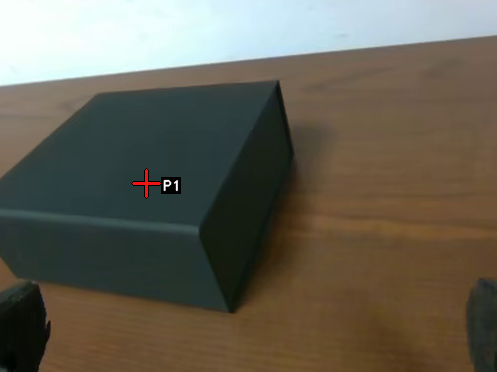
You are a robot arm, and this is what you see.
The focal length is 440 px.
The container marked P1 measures 21.7 centimetres across.
